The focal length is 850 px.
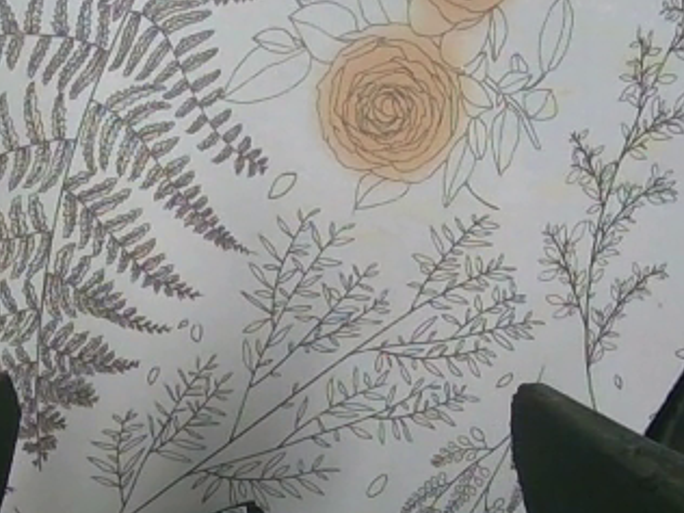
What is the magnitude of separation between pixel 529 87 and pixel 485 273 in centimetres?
5.2

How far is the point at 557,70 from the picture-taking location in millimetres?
238

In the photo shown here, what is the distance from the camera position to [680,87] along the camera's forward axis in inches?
9.62

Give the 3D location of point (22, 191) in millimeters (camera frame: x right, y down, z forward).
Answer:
(-84, -17, 219)

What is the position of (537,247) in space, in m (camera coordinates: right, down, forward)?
(0.054, -0.002, 0.243)

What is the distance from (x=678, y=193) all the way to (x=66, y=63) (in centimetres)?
17.2

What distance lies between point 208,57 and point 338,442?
0.11 m

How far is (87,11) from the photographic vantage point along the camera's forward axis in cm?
21.7

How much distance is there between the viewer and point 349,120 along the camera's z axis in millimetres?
231

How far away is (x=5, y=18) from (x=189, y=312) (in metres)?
0.09

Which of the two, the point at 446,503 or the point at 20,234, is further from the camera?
the point at 446,503

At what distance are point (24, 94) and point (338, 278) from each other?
9.6 cm

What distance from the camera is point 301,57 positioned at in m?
0.23

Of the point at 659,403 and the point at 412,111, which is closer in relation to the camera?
the point at 412,111

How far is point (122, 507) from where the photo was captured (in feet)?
0.76

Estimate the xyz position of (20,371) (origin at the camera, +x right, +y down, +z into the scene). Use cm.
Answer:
(-8.8, 3.1, 22.4)

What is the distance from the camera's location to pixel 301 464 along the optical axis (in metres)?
0.24

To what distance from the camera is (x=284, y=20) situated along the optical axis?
0.739 feet

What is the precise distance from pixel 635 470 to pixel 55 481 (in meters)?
0.17

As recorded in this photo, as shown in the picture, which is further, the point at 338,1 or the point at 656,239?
the point at 656,239

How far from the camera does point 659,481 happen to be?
96mm
